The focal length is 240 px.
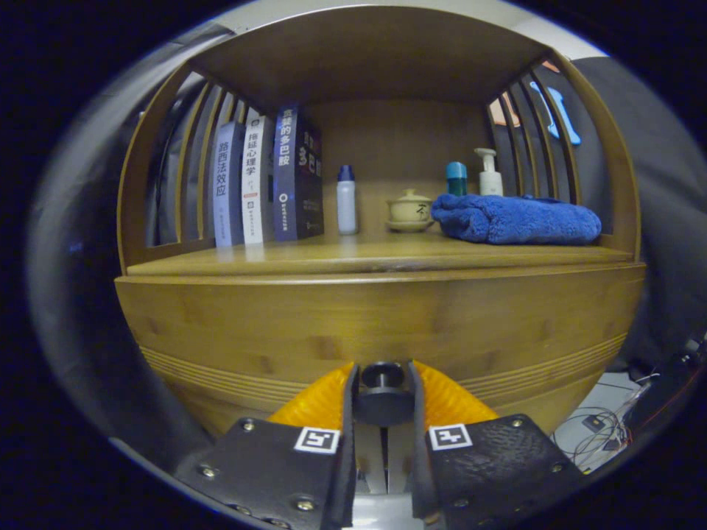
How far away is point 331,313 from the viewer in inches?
5.36

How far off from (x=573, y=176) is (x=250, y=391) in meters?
0.45

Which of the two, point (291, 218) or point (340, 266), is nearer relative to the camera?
point (340, 266)

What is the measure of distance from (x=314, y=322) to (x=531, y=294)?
137 millimetres

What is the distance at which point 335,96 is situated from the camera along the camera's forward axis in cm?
41.3

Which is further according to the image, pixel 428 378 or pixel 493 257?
pixel 493 257

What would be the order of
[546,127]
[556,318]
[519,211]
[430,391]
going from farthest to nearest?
[546,127]
[519,211]
[556,318]
[430,391]

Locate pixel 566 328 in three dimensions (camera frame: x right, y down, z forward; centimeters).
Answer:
(15.6, 5.3, 12.1)

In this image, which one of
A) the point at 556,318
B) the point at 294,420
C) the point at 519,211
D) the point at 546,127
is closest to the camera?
the point at 294,420

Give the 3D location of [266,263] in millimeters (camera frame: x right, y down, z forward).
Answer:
(-57, -2, 151)

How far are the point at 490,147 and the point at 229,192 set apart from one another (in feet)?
1.72

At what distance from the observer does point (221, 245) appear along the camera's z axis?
344 millimetres

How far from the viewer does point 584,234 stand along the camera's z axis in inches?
6.25

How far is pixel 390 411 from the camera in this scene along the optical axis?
3.97 inches

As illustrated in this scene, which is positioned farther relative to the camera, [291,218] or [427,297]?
[291,218]

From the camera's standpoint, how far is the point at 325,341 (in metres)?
0.14

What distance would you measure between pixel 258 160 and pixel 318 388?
1.188ft

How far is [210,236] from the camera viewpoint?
33.7cm

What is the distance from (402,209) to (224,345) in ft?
1.08

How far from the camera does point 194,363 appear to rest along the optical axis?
0.513ft

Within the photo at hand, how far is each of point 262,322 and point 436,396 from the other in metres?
0.11

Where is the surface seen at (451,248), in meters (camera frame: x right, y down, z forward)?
(0.075, -0.015, 0.173)

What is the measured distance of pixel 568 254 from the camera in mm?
126
